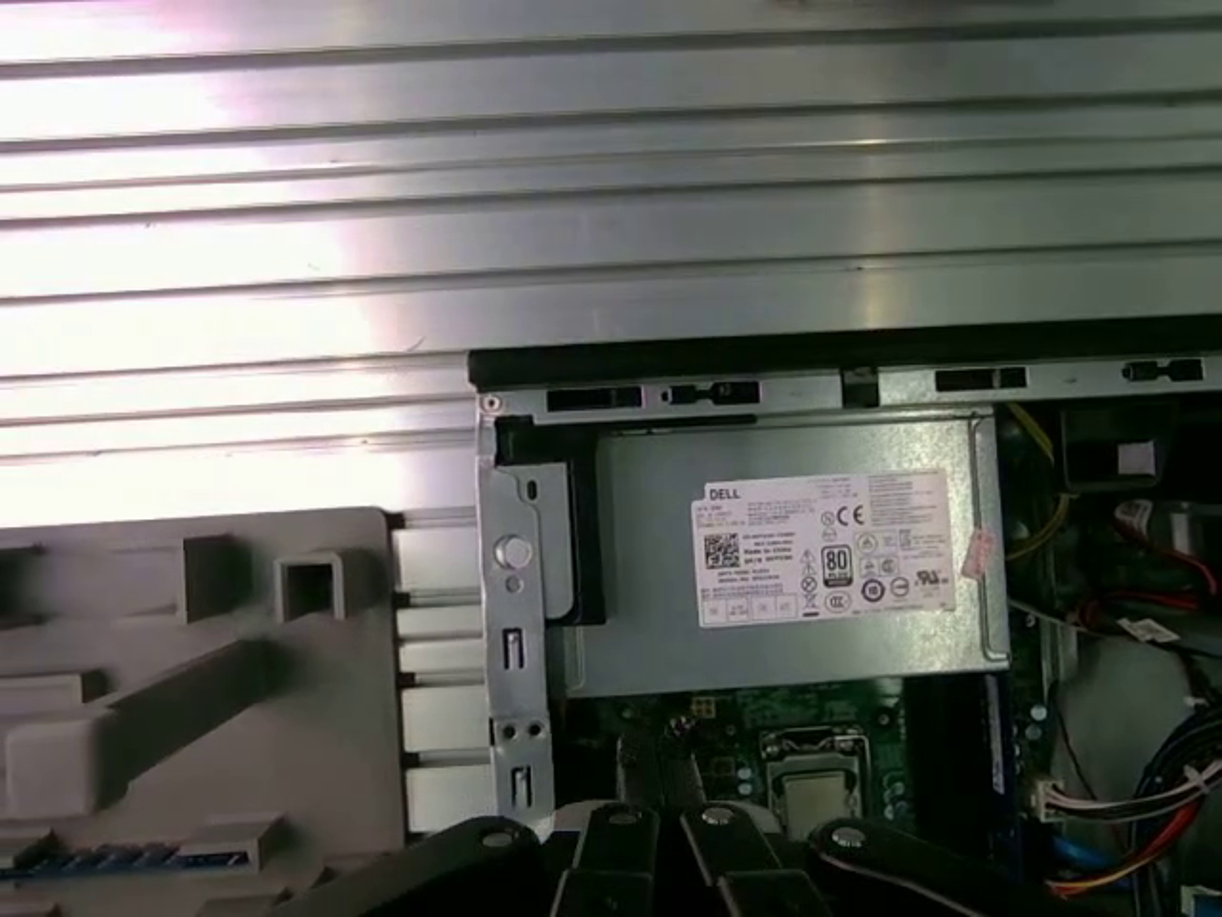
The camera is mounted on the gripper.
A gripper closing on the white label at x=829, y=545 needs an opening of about 42 mm.
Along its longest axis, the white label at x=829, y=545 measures 77 mm.
